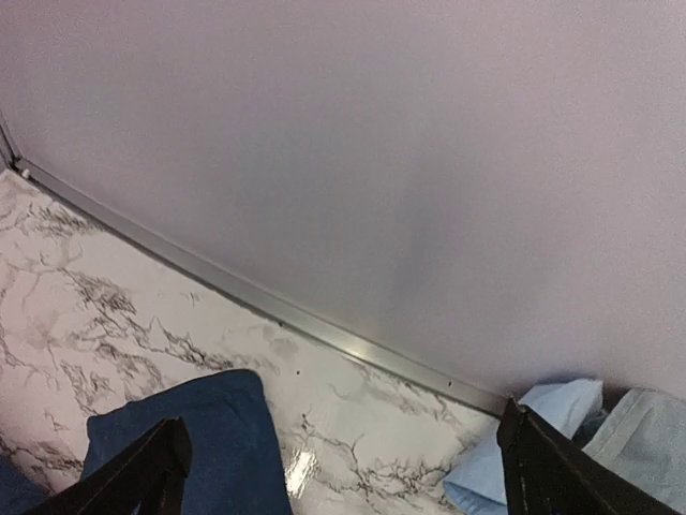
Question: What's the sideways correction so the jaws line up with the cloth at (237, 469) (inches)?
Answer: 3.1in to the left.

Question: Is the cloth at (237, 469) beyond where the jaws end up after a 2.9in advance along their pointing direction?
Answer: Yes.

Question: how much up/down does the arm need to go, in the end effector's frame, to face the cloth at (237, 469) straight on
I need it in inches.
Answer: 7.1in down.

